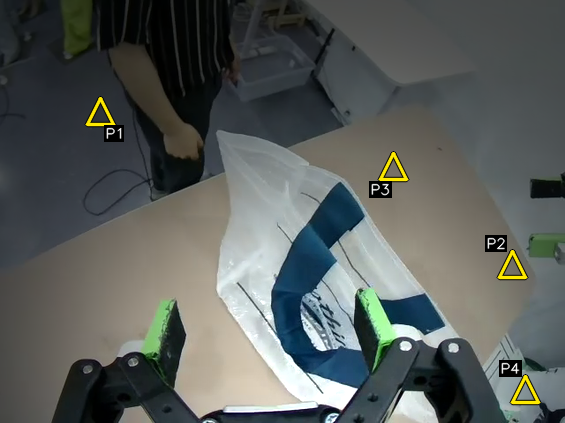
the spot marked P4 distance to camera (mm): 553
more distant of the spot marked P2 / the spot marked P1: spot marked P1
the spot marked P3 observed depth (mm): 636
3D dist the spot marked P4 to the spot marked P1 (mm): 2169
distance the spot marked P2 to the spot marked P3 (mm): 393
